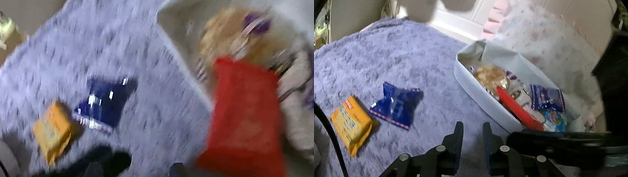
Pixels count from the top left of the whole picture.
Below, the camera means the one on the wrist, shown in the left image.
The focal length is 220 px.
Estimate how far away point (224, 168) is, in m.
0.13
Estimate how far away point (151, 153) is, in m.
0.26
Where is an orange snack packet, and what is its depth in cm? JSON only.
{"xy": [55, 131], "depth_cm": 32.7}
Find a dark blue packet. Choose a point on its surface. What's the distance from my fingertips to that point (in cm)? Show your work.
Where the fingertips would meet: at (137, 174), depth ≈ 12.9 cm
Dark blue packet: at (105, 99), depth ≈ 29.7 cm
Forward = object depth − fingertip depth = 29.7 − 12.9 = 16.8 cm
Right of the fingertips ≈ -4.3 cm
Down from the fingertips ≈ -5.6 cm
Distance = √(forward² + right² + down²) = √(16.8² + (-4.3)² + (-5.6)²) = 18.2 cm
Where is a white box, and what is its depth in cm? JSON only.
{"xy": [176, 36], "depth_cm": 23.5}
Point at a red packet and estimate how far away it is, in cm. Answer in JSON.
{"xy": [246, 122], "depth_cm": 13.4}
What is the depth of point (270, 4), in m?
0.21
